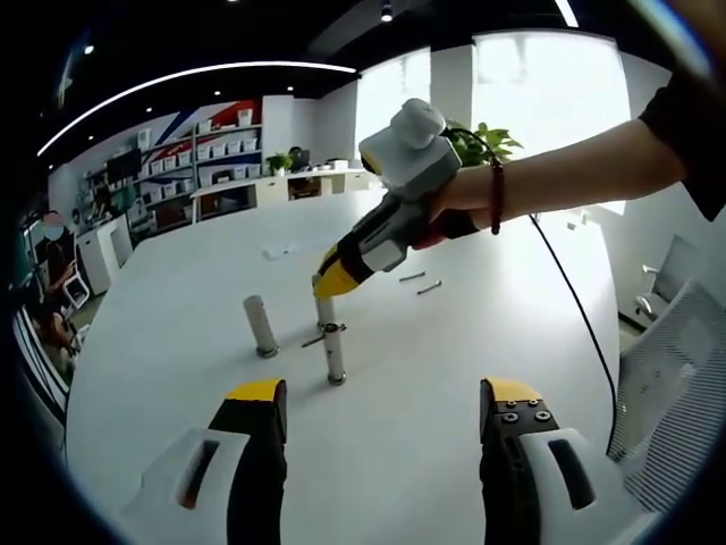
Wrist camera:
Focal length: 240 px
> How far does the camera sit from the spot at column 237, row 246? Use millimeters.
503 millimeters
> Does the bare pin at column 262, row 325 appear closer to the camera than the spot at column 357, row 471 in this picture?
no
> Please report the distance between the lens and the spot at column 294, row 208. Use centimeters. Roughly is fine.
85 centimeters
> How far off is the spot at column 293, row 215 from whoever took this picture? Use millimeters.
761 millimeters
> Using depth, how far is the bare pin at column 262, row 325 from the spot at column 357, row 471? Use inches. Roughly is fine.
6 inches
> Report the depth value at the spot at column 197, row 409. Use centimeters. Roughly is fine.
15 centimeters
